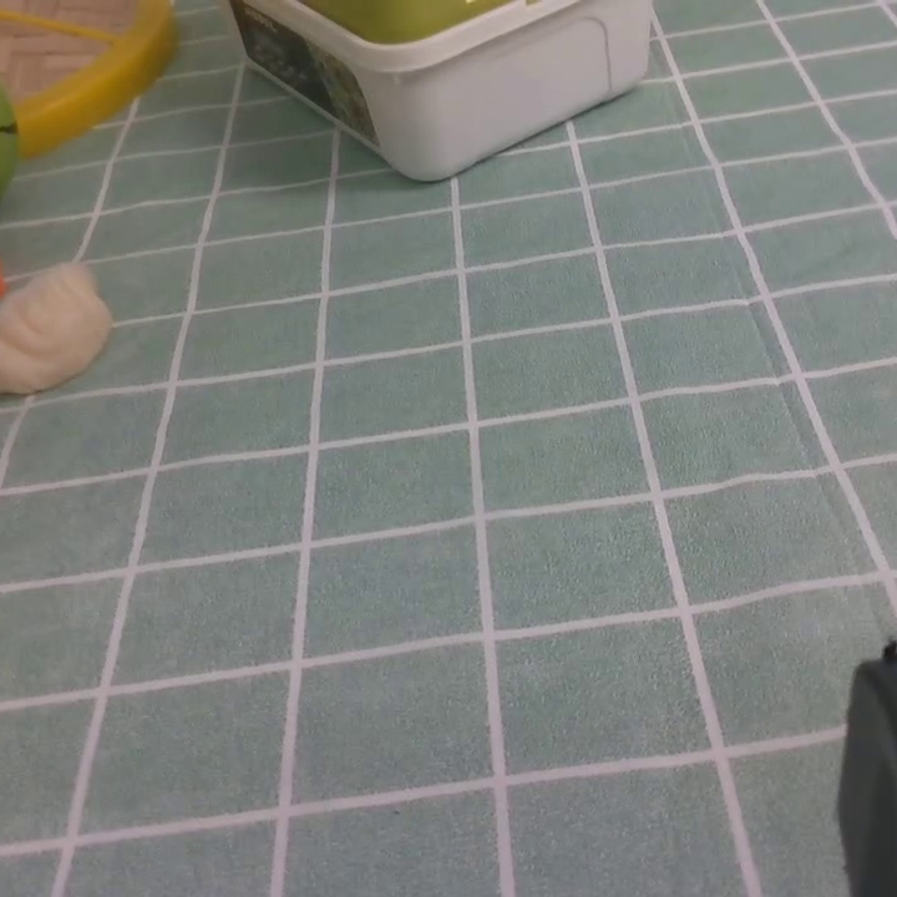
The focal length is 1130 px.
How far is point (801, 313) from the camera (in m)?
0.351
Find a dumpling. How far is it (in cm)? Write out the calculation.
Position in the image: (39, 340)
Endpoints: (2, 300), (62, 381)
Size in pixels = sqrt((62 - 2)^2 + (381 - 300)^2) = 101 px
Real size ≈ 3.3 cm
Distance from the camera = focal length * real size / size in pixels = 1130 * 3.3 / 101 = 36.9 cm
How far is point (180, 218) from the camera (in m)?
0.450
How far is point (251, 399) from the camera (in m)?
0.362
